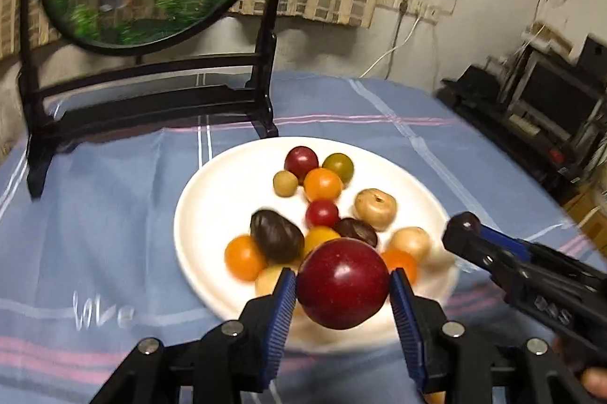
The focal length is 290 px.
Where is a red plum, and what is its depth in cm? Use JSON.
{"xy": [343, 283], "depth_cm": 10.5}
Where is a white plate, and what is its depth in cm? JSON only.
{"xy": [201, 203], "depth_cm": 24.1}
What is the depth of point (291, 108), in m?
0.447
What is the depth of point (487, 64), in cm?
125.0
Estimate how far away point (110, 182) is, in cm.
24.2
